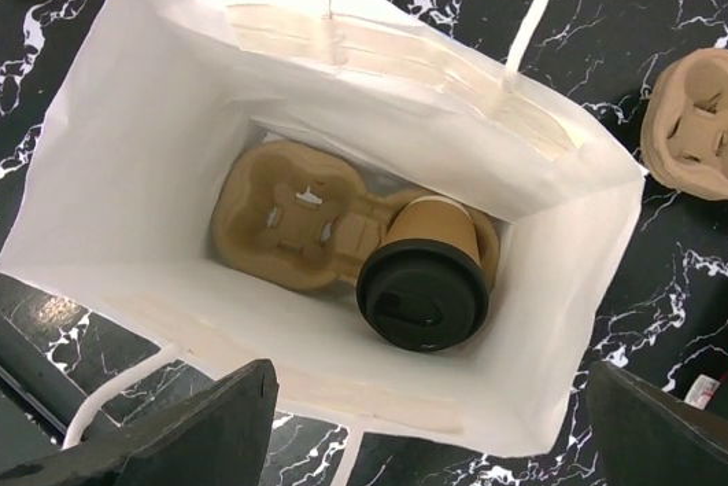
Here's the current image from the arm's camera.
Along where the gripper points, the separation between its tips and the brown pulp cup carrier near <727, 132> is 12.3 inches.
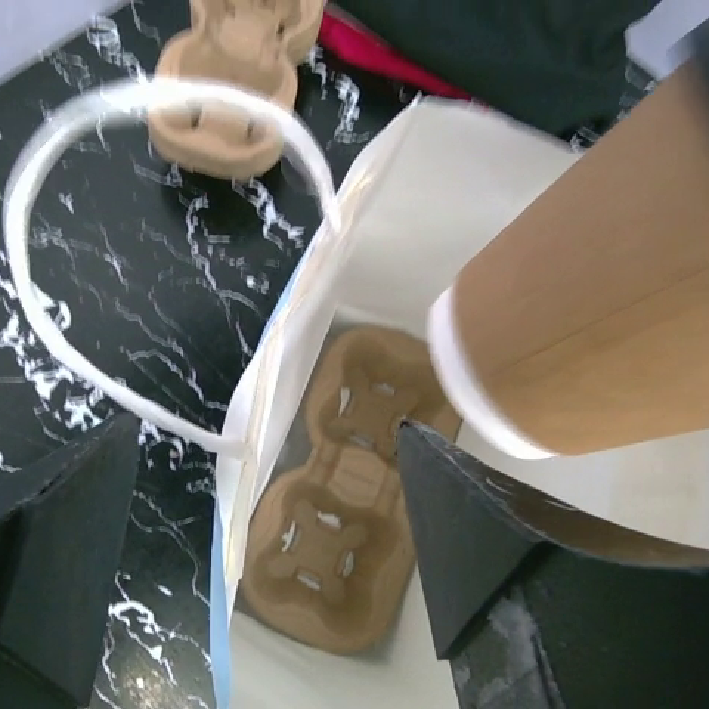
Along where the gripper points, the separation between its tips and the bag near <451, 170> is 5.0 inches.
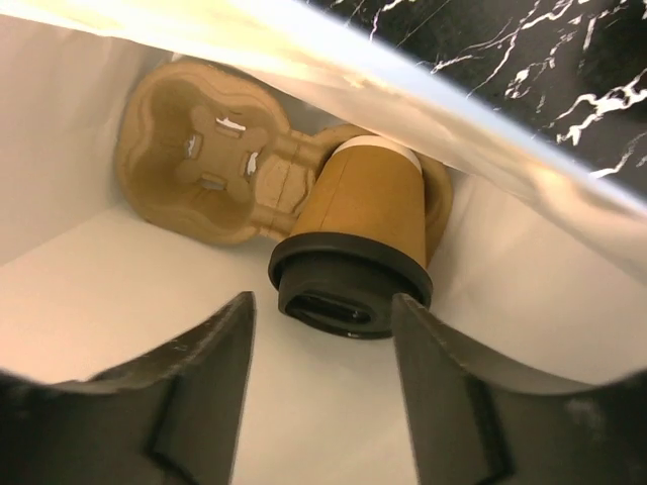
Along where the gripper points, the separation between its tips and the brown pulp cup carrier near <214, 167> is 6.0 inches.
